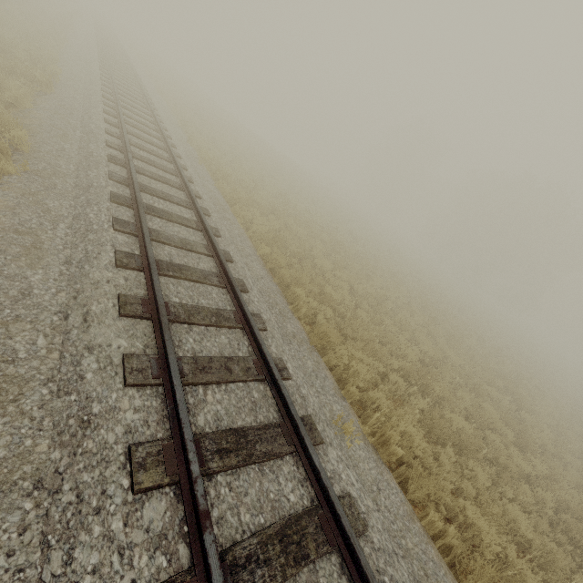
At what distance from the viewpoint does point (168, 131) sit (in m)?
13.0

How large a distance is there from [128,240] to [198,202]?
3067 millimetres

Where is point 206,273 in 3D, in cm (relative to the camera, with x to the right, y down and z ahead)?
(-168, -35, 576)

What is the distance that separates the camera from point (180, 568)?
234 cm

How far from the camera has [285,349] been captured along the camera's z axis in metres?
5.49

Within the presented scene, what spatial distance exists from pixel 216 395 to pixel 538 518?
26.8 feet

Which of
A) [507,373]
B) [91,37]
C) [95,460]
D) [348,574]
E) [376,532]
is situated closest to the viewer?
[95,460]

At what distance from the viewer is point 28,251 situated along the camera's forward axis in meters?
4.02

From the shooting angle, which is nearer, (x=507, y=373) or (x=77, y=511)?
(x=77, y=511)

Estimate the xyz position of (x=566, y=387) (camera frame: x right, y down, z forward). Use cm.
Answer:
(2288, 801, 2428)

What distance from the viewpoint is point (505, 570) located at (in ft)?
16.6

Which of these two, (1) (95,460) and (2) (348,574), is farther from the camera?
(2) (348,574)

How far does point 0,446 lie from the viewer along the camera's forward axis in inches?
94.3

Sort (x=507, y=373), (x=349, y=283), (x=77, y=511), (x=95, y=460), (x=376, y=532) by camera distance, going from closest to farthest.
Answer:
(x=77, y=511)
(x=95, y=460)
(x=376, y=532)
(x=349, y=283)
(x=507, y=373)

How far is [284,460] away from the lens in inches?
142

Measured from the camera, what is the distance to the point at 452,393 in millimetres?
9062

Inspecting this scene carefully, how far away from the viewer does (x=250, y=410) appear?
391 centimetres

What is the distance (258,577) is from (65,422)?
7.31ft

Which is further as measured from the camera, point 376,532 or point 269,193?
point 269,193

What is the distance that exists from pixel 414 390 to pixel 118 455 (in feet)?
25.4
